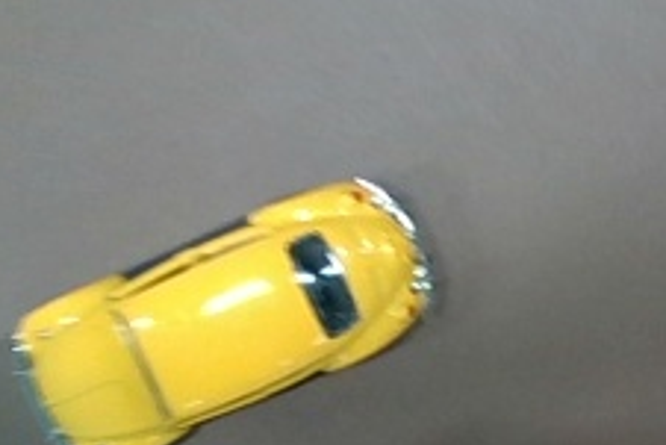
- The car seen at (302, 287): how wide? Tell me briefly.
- I'd estimate 42 mm.
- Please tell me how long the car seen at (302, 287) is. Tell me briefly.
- around 106 mm
